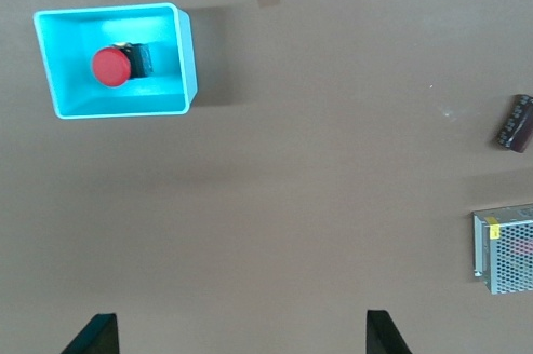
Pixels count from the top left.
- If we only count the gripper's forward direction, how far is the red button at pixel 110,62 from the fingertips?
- That'd be 26.1 centimetres.
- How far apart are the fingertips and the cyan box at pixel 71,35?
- Looks like 41.8 centimetres.
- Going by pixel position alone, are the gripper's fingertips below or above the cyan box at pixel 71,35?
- In the image, the gripper's fingertips are below the cyan box at pixel 71,35.
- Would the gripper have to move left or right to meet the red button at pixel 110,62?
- Left, no doubt.
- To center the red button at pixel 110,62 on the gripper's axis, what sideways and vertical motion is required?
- Move 14.9 centimetres left and 14.0 centimetres up.
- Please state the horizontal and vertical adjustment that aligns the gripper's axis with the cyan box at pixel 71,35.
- You'd move 21.2 centimetres left and 17.8 centimetres up.
